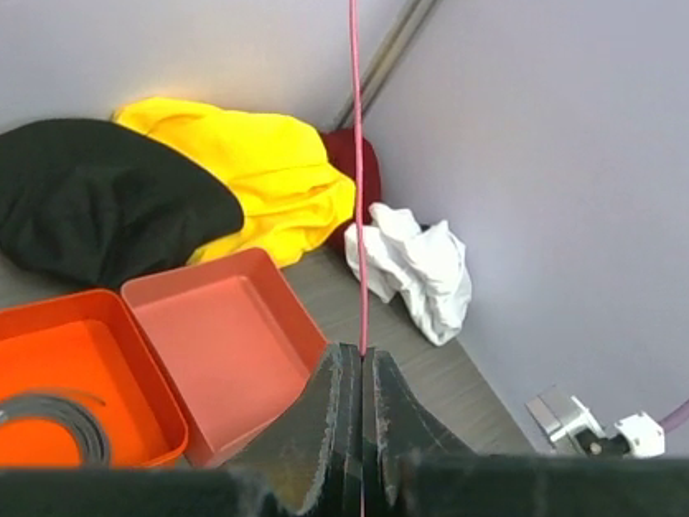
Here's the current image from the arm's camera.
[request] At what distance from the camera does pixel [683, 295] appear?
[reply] 28.8 in
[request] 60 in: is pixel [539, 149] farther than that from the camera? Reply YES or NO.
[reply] NO
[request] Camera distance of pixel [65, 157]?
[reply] 27.7 in
